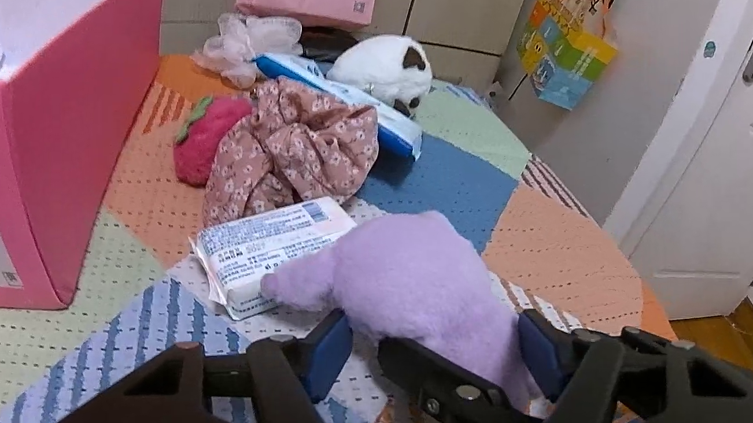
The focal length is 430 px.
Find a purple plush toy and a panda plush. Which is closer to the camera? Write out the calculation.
Purple plush toy: at (410, 277), depth ≈ 14.5 cm
Panda plush: at (387, 74), depth ≈ 32.0 cm
Comparison: 14.5 < 32.0
Closer: purple plush toy
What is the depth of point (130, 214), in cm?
19.8
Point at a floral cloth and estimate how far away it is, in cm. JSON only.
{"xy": [294, 149], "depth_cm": 21.0}
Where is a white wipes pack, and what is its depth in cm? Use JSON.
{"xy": [271, 253], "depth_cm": 18.3}
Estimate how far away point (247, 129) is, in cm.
22.3
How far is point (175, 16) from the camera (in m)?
0.851
